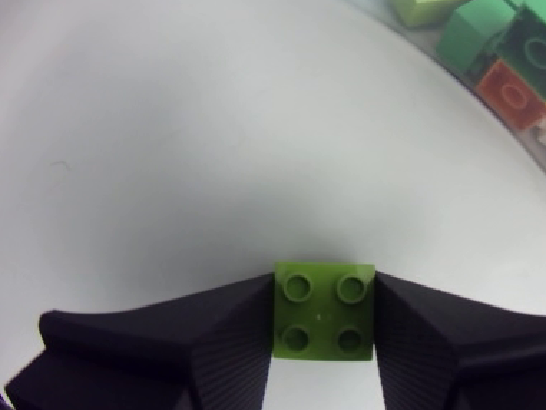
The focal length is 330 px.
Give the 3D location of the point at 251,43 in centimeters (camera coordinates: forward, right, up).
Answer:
(14.6, -1.3, 7.8)

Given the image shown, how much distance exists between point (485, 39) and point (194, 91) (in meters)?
0.128

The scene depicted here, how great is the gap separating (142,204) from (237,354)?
9.5 centimetres

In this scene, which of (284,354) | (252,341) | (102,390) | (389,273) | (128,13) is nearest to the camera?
(102,390)

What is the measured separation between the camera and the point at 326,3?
146 millimetres

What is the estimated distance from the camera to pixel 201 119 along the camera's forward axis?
141 mm

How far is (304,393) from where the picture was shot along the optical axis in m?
0.114

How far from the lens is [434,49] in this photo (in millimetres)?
123

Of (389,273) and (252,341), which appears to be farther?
(389,273)

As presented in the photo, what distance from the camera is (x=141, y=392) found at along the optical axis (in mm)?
40

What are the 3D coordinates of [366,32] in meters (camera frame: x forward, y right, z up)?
(0.139, 0.043, 0.085)

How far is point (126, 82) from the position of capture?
0.502 ft

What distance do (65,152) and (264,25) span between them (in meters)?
0.126

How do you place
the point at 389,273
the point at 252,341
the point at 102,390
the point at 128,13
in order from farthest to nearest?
the point at 128,13 → the point at 389,273 → the point at 252,341 → the point at 102,390

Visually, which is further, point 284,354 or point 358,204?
point 358,204

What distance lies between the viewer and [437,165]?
0.123m

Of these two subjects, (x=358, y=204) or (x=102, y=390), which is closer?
(x=102, y=390)

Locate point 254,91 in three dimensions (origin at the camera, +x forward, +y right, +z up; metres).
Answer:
(0.140, -0.009, 0.051)

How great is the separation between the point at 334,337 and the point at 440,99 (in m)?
0.111

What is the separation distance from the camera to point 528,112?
0.100m

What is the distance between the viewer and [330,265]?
97 mm

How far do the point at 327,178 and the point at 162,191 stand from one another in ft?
0.233

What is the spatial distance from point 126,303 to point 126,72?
0.116 meters
